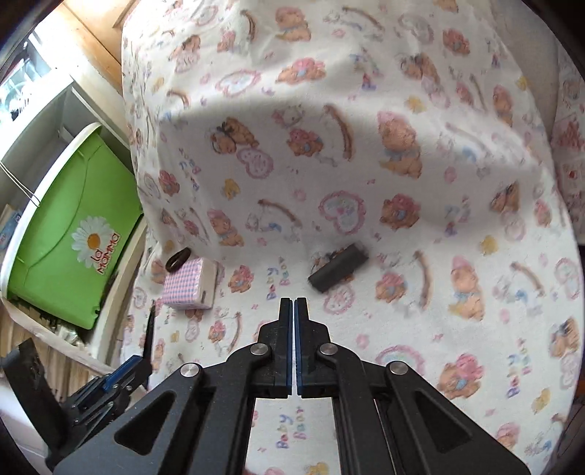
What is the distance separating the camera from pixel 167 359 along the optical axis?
0.720 ft

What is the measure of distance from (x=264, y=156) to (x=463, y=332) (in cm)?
18.1

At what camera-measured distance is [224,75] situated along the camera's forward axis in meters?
0.13

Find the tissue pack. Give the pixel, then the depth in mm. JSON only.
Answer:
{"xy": [188, 287], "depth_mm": 221}

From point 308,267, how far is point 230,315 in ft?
0.30

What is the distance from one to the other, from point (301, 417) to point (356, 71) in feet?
0.80

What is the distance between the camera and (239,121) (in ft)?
0.41

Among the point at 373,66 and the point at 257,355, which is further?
the point at 373,66

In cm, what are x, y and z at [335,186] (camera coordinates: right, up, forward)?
(3.1, 4.2, 15.3)

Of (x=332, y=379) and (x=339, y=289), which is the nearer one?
(x=332, y=379)

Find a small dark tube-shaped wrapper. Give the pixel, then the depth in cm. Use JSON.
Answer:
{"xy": [338, 268], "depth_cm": 17.1}

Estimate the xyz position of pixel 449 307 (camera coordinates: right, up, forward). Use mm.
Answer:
(105, -41, 119)

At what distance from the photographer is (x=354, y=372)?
0.06 meters

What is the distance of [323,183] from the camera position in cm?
15.4

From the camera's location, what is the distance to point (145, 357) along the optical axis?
0.18 meters

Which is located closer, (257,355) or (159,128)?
(257,355)

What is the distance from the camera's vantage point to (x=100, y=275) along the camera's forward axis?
1.206 ft

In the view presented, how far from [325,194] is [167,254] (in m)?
0.23

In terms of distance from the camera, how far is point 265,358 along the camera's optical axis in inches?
2.83
